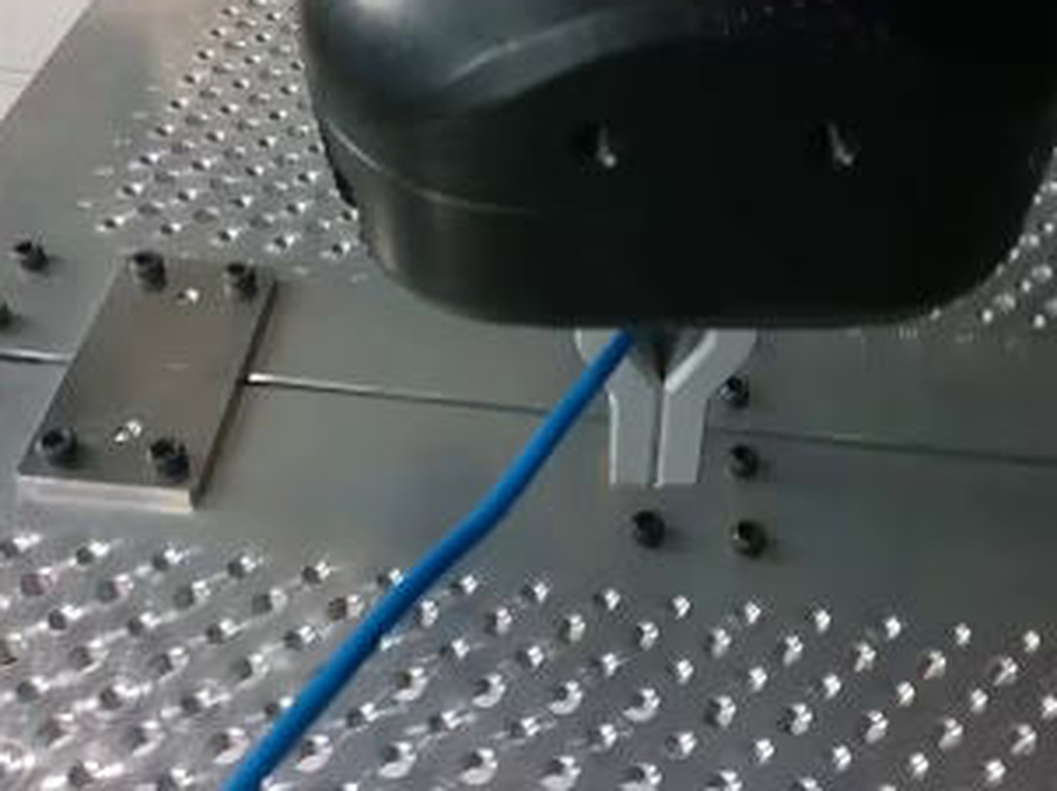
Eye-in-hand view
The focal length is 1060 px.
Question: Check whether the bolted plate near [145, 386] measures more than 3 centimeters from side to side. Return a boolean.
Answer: True

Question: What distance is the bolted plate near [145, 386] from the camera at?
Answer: About 32.5 centimeters.

